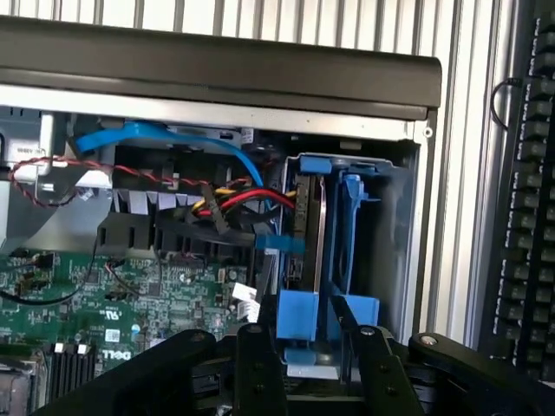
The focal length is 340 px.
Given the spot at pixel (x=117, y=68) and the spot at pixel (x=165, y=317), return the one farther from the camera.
Seen from the camera, of the spot at pixel (x=117, y=68) and the spot at pixel (x=165, y=317) the further one is the spot at pixel (x=165, y=317).

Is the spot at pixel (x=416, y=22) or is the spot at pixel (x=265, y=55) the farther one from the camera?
Of the spot at pixel (x=416, y=22) and the spot at pixel (x=265, y=55), the one farther from the camera is the spot at pixel (x=416, y=22).

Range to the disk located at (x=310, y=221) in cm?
The distance between the lens and the disk located at (x=310, y=221) is 19.2 cm.

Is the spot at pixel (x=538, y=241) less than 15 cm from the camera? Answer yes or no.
no

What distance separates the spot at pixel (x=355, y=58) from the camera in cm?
The distance between the lens and the spot at pixel (x=355, y=58) is 17.3 cm.

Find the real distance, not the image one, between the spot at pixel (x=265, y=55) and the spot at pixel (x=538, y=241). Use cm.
A straight line from the spot at pixel (x=265, y=55) to the spot at pixel (x=538, y=241) would be 31.6 cm long.

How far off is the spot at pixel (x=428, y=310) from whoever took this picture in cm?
Judging by eye, the spot at pixel (x=428, y=310) is 35.4 cm from the camera.

